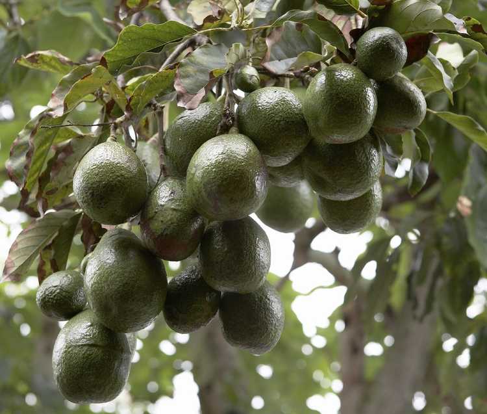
will need to grip the unripe avocado at <124, 283>, how wide is it
1) 25 mm
2) 38 mm
3) 56 mm
4) 83 mm
4
Figure out the length of the cluster of avocados.
1) 478 mm
2) 199 mm
3) 741 mm
4) 308 mm
1
